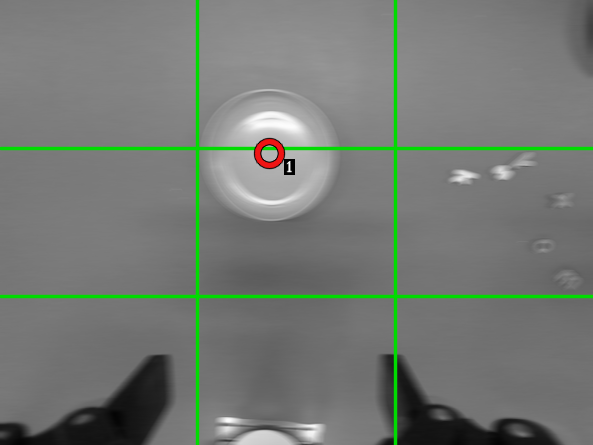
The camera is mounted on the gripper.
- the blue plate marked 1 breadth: 20 centimetres
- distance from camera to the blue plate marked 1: 56 centimetres
